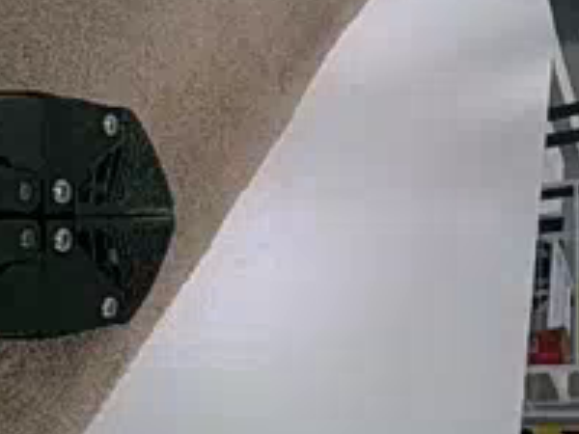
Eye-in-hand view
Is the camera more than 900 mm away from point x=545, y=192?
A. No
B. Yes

B

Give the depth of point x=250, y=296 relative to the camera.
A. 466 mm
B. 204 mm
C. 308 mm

C

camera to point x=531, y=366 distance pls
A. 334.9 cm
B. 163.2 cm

B

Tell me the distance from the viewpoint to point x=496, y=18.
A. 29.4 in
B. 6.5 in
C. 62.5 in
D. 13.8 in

A

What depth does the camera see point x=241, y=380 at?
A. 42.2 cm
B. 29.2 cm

B

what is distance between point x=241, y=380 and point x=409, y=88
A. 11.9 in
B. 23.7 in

A

